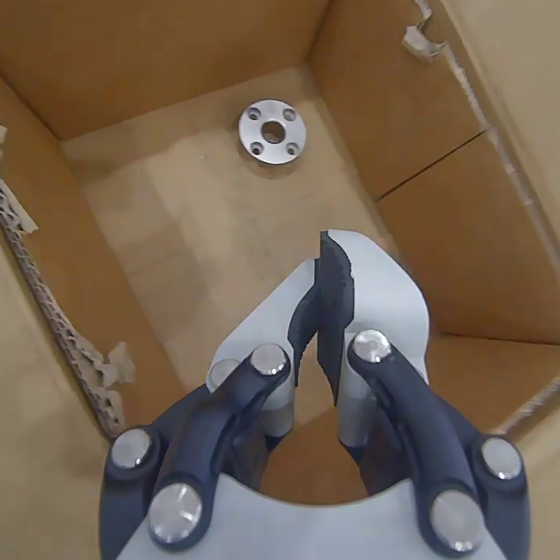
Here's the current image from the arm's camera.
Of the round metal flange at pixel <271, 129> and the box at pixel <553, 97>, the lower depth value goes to the box.
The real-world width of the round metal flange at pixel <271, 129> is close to 2 in.
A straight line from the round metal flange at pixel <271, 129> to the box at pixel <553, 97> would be 8 in long.
